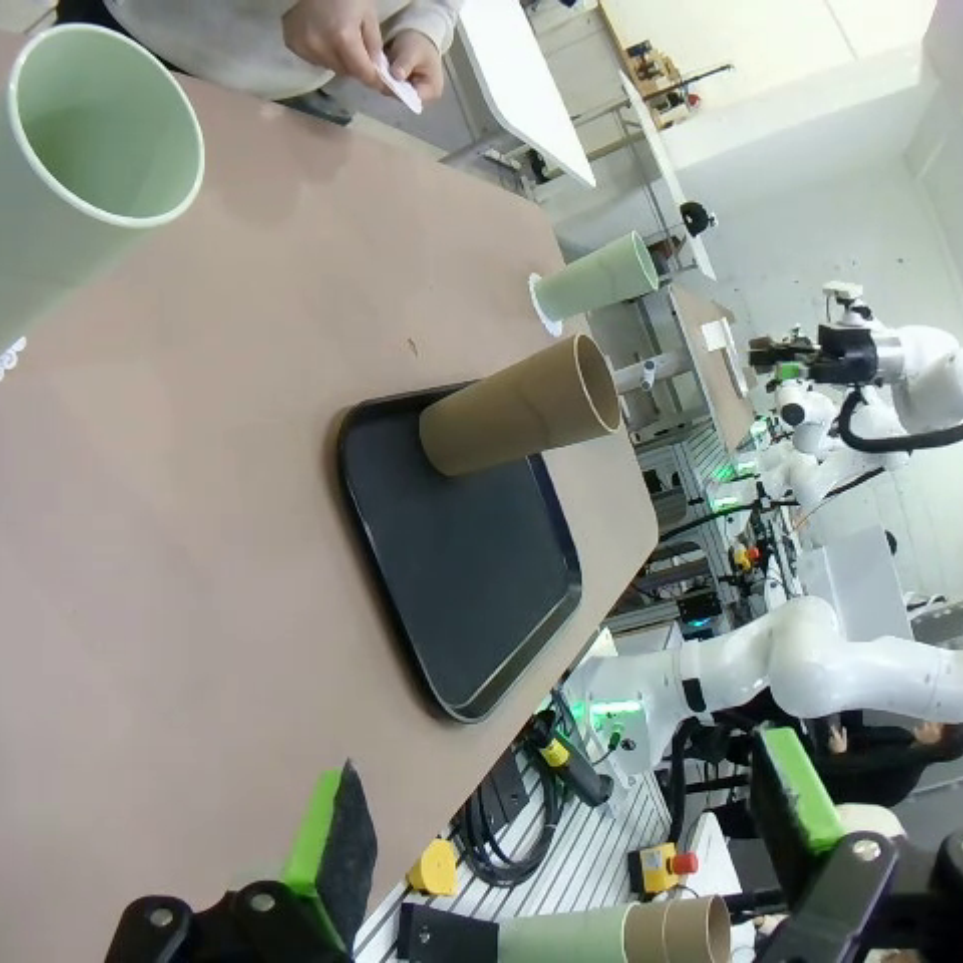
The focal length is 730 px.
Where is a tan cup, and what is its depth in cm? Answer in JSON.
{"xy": [554, 400], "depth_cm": 54.9}
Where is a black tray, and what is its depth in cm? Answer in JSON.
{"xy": [474, 556], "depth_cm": 64.1}
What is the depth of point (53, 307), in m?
0.23
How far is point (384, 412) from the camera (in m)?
0.57
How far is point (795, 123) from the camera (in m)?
3.79
